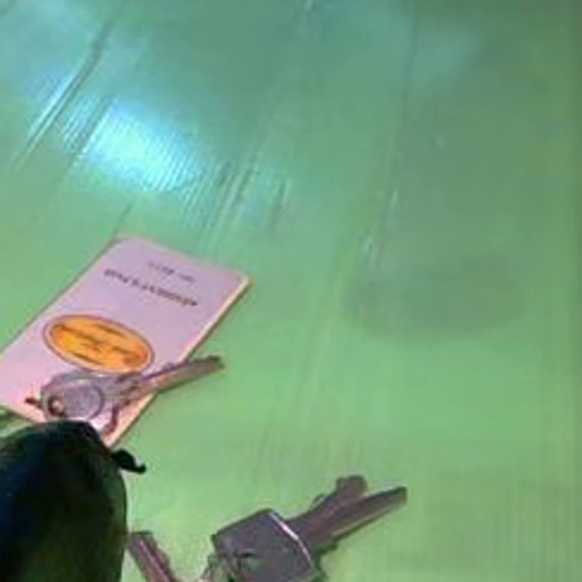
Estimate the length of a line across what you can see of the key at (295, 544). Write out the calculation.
True size ≈ 4.9 cm
Opposite edges: (230, 577), (403, 491)
Apparent size = √((403 - 230)² + (577 - 491)²) = 193 px
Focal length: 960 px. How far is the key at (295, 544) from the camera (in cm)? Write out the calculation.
Distance from the camera = focal length · true size / apparent size = 960 · 4.9 / 193 = 24.4 cm
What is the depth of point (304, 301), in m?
0.300
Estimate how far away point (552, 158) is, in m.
0.346
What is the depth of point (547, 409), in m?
0.264
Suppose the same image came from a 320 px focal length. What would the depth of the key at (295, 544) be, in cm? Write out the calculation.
Distance from the camera = focal length · true size / apparent size = 320 · 4.9 / 193 = 8.1 cm
